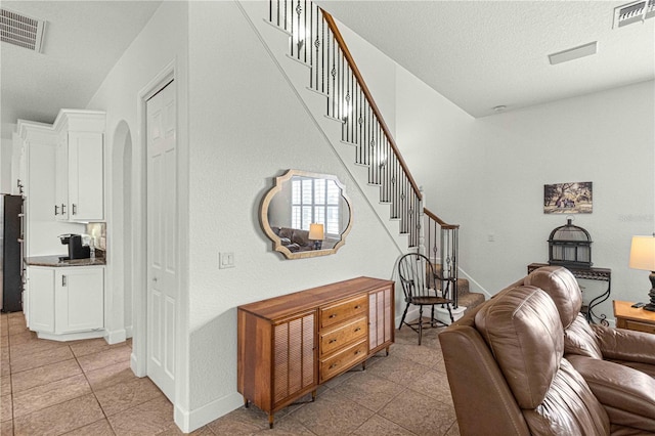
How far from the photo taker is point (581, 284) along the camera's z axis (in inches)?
176

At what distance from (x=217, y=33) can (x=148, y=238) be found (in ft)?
5.88

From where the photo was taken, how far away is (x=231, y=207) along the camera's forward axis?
2447mm

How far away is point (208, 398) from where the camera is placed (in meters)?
2.30

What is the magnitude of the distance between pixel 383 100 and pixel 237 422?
484 cm

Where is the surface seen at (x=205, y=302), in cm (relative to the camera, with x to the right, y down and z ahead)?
(-86, 59, 229)

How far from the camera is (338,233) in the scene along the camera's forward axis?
11.0 ft

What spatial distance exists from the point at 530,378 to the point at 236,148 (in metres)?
2.24

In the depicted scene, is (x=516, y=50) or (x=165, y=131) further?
(x=516, y=50)

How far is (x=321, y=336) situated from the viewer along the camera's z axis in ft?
8.45

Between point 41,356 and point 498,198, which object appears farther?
point 498,198

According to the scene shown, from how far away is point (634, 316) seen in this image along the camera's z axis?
288 cm

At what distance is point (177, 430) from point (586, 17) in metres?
4.44

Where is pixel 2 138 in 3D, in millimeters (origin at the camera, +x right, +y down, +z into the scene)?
(-5836, -1424, 5836)

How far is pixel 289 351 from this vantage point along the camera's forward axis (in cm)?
231

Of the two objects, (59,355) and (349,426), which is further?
(59,355)

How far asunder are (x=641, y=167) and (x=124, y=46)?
6.02m

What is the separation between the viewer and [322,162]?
10.5 feet

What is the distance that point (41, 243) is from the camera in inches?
193

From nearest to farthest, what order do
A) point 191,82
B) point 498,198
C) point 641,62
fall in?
point 191,82 → point 641,62 → point 498,198

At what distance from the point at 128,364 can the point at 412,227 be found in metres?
3.79

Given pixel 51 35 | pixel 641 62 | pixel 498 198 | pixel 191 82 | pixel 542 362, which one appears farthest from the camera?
pixel 498 198

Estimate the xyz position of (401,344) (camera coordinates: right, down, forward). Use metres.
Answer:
(0.85, 1.45, 3.72)
